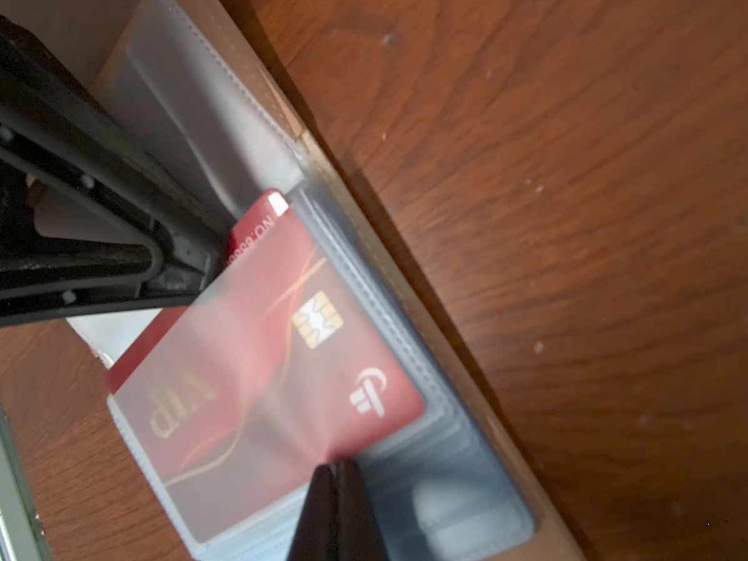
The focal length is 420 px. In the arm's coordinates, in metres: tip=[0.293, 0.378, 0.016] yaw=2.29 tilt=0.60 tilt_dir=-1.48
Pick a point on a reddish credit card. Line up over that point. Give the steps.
Reddish credit card: at (270, 385)
Spot straight below the gripper: (360, 475)
Error right in the picture ≈ -0.023 m
Error up in the picture ≈ 0.018 m
Picture right, in the arm's axes = (cos(yaw), sin(yaw)) = (cos(2.29), sin(2.29)) = (-0.659, 0.752)
Picture up, in the arm's axes = (-sin(yaw), cos(yaw)) = (-0.752, -0.659)
Move = error right × picture right + error up × picture up = -0.023 × (-0.659, 0.752) + 0.018 × (-0.752, -0.659) = (0.002, -0.029) m
Goal = tip + move = (0.293, 0.378) + (0.002, -0.029) = (0.295, 0.349) m
Distance to move = √(0.002² + (-0.029)²) = 0.029 m
Lined up before the move (within 0.02 m)? 0.029 ≥ 0.02, so no
